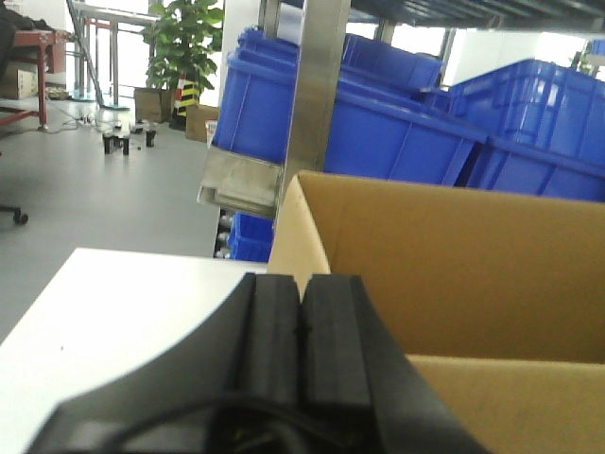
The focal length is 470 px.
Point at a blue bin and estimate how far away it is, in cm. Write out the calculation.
Location: (546, 106)
Opposite edges: (522, 143), (545, 62)
Span in pixels = sqrt((545 - 522)^2 + (143 - 62)^2) = 84 px
True span: about 13.9 cm
Distance = focal length * true span / span in pixels = 470 * 13.9 / 84 = 77.8 cm
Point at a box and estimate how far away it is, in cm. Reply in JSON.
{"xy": [484, 281], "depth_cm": 50.1}
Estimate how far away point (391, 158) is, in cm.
81.4
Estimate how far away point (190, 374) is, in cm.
7.1
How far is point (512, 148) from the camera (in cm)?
80.6
